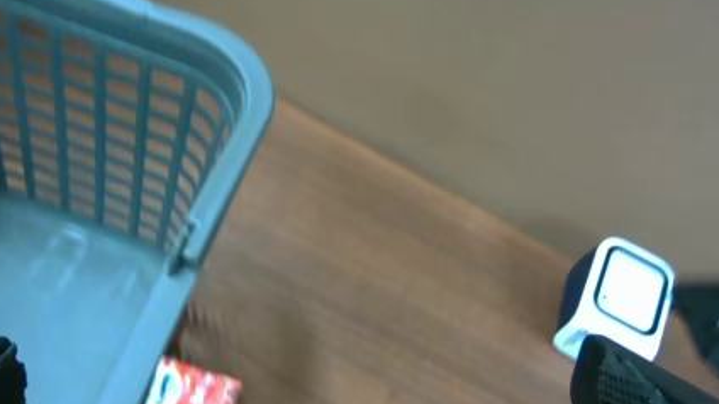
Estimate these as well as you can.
gap fingertips the basket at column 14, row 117 - 439 millimeters.
the red packet left/right from fingers - Left: 89 millimeters.
end effector advance needed to reach the red packet - 262 millimeters.
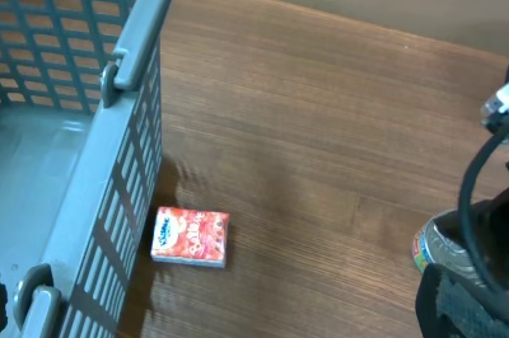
gap fingertips the small red box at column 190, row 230 - 320 millimeters.
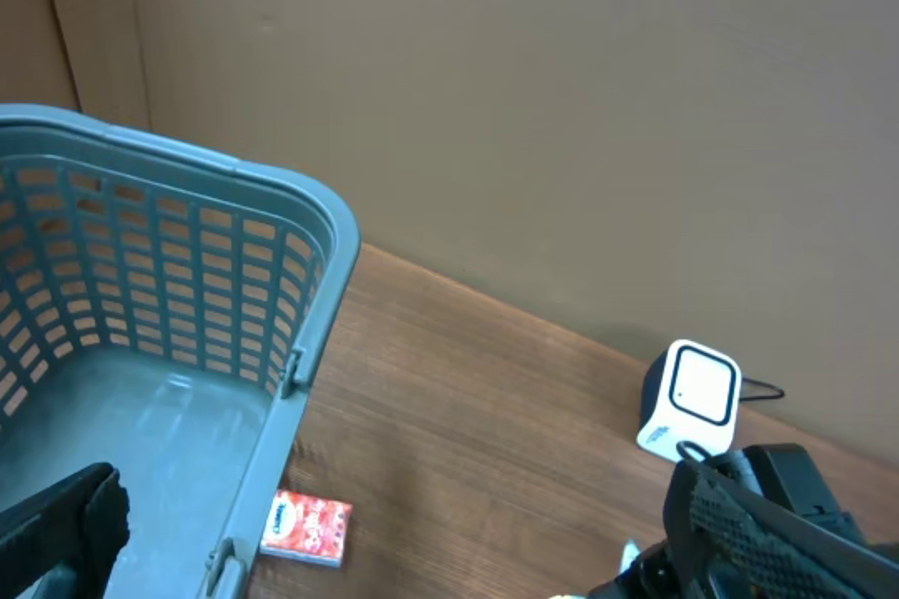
gap fingertips the red packet - 421 millimeters.
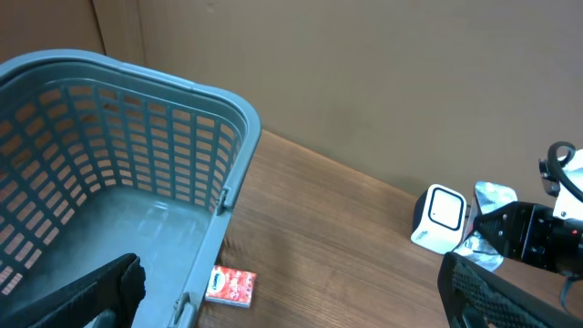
gap fingertips the small red packet - 420 millimeters.
